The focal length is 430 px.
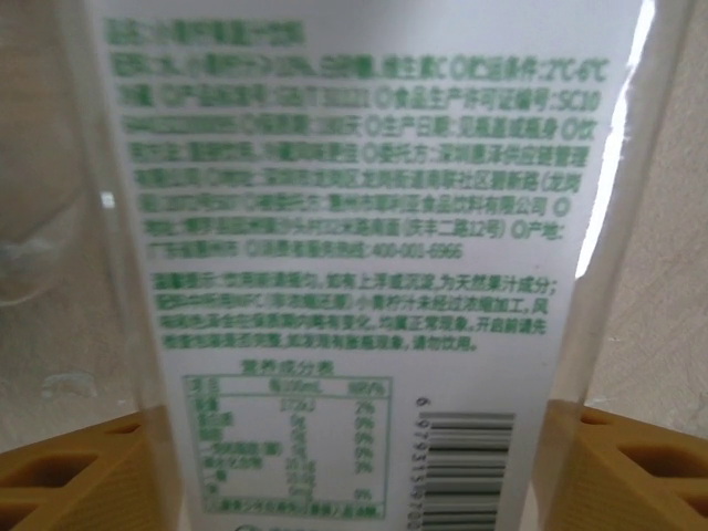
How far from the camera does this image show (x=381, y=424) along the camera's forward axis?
2.32 inches

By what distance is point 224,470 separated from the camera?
63mm

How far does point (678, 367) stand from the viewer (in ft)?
0.349

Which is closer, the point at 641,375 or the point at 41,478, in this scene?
the point at 41,478

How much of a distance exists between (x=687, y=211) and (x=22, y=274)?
146 millimetres

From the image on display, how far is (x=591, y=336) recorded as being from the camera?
10.3 centimetres

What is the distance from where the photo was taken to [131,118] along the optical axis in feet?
0.144

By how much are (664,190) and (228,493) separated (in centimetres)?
10.0

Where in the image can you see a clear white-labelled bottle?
[354,276]

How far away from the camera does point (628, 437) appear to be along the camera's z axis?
0.233 feet

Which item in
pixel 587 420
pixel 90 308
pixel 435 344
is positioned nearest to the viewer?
pixel 435 344

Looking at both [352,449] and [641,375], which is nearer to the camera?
[352,449]

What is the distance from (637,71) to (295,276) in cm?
7.7

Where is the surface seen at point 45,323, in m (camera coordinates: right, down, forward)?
(-0.072, 0.014, 0.101)

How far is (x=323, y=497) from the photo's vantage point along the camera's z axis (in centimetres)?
6.4

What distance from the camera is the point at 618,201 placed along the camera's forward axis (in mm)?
90

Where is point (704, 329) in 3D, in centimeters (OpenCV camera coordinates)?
(8.5, 1.6, 10.2)

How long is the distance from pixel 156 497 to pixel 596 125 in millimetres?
91
